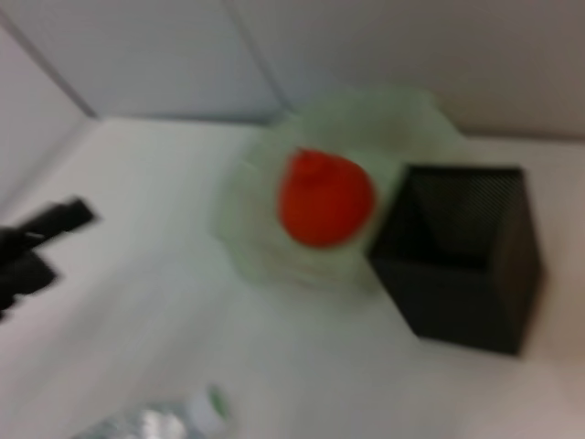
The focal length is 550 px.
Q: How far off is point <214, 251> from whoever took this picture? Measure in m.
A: 0.552 meters
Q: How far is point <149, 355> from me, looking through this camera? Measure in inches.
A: 19.7 inches
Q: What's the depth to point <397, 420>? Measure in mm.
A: 361 millimeters
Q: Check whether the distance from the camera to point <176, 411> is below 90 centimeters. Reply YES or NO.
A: YES
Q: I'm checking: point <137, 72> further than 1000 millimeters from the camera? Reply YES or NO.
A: NO
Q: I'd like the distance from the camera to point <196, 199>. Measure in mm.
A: 629 millimeters
